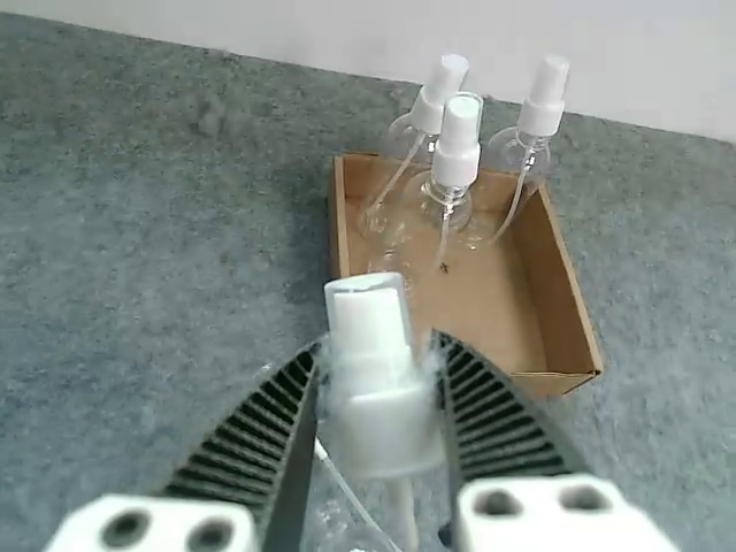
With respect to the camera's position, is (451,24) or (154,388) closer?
(154,388)

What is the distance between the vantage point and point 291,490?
0.091 metres

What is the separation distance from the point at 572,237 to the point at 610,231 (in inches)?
1.52

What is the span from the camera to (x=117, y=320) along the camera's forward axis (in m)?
0.290

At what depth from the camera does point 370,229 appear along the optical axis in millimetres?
362

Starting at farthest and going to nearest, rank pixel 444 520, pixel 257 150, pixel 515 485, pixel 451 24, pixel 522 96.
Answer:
pixel 522 96
pixel 451 24
pixel 257 150
pixel 444 520
pixel 515 485

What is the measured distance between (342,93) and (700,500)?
0.384 metres

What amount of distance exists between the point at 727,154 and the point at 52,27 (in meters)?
0.623

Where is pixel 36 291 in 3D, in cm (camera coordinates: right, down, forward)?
(-18.3, 0.9, 28.8)

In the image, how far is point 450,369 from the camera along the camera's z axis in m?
0.112

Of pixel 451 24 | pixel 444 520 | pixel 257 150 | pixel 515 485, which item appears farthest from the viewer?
pixel 451 24

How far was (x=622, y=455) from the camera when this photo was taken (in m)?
0.316

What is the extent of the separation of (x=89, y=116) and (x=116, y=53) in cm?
7.2

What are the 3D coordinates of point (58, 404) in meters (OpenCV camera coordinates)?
(-0.154, 0.064, 0.260)

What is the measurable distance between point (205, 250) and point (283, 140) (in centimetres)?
11.5

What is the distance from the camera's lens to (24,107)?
13.91 inches

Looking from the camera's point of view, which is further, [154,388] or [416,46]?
[416,46]

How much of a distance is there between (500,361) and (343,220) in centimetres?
13.4

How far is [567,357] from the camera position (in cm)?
32.0

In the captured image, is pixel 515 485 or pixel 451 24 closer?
pixel 515 485

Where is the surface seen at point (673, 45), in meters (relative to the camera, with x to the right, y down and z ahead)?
(0.263, -0.197, 0.446)

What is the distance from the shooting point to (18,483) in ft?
0.781

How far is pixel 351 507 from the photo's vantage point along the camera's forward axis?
26.6cm
